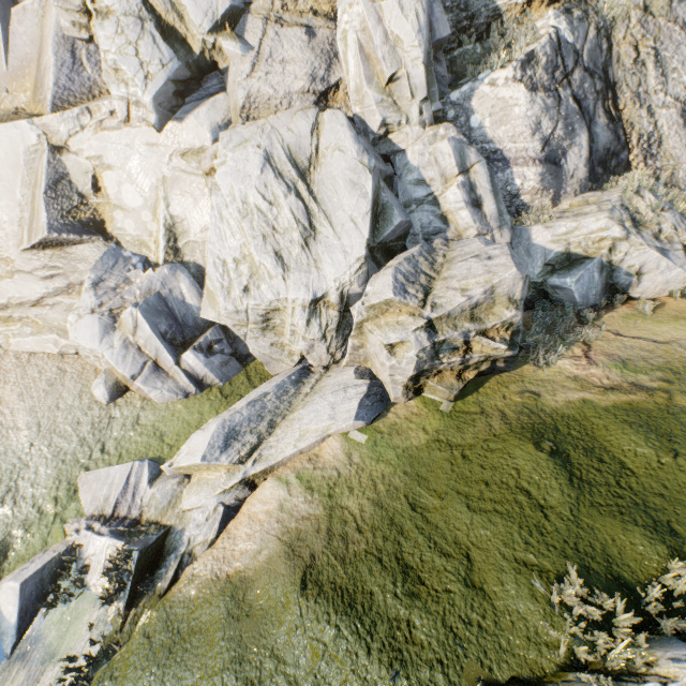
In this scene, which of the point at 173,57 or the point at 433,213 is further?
the point at 173,57

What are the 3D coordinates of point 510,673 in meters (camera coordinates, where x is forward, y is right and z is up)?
(3.88, 1.90, -3.74)

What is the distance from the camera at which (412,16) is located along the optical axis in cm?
779

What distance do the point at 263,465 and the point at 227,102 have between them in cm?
1020

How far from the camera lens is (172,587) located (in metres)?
6.30

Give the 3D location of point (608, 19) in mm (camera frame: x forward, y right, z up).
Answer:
(9188, 7106, 8656)

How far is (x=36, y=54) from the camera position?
1126 centimetres

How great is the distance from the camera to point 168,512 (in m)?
7.29

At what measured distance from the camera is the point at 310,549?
570cm

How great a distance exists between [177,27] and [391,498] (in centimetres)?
1345

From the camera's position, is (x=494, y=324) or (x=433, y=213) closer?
(x=494, y=324)

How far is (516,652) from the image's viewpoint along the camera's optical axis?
4.00 metres

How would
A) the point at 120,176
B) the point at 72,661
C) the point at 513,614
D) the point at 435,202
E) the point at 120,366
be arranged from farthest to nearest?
1. the point at 120,176
2. the point at 120,366
3. the point at 435,202
4. the point at 72,661
5. the point at 513,614

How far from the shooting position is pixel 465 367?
7.08 m

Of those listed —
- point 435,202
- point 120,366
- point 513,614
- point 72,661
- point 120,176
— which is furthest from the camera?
point 120,176

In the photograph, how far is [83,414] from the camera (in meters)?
9.36

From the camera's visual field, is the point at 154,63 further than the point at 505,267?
Yes

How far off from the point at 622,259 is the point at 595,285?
84 cm

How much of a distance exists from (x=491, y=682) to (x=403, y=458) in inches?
123

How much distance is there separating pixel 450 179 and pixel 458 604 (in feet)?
28.1

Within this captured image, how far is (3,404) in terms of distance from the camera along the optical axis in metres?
9.78

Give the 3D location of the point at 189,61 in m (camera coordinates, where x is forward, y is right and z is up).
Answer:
(9.70, -4.35, 7.95)

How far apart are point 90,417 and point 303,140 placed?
9.37 metres
